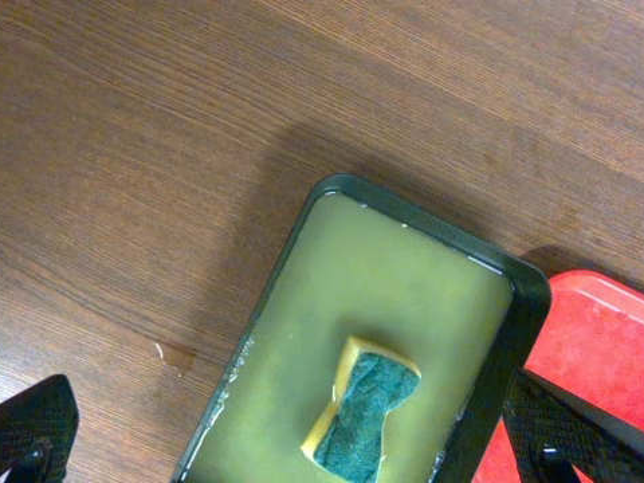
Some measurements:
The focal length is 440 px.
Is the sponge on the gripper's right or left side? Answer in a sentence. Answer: Relative to the end effector, the sponge falls on the right.
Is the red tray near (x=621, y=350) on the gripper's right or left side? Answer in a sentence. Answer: Relative to the end effector, the red tray falls on the right.
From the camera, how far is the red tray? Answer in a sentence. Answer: Relative to the camera, the red tray sits at a depth of 345mm.
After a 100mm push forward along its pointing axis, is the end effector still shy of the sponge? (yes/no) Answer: Yes.
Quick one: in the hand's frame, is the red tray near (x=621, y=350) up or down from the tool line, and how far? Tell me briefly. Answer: It's 157mm down.
